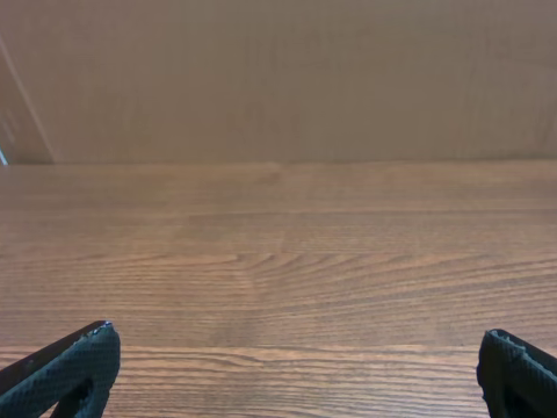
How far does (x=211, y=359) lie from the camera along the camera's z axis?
0.29 m

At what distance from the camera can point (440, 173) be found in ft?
1.82

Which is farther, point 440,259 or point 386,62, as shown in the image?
point 386,62

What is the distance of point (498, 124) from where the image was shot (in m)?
0.56

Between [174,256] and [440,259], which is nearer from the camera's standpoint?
[440,259]

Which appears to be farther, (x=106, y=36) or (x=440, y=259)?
(x=106, y=36)

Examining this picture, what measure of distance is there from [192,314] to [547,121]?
1.923ft

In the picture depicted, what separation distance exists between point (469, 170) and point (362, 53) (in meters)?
0.24

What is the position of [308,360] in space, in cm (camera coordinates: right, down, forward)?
(2.3, 11.5, 28.5)

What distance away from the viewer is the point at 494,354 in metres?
0.09

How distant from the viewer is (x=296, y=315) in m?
0.33

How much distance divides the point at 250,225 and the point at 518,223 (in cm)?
31.8

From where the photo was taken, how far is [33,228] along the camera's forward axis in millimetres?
478

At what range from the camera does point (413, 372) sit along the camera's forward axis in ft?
0.88

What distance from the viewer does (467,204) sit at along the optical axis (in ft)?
1.54

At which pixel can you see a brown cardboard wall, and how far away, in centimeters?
[301,70], 53.7 centimeters

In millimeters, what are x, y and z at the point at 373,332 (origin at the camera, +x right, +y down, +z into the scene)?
(78, 101, 303)

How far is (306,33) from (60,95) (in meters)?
0.38
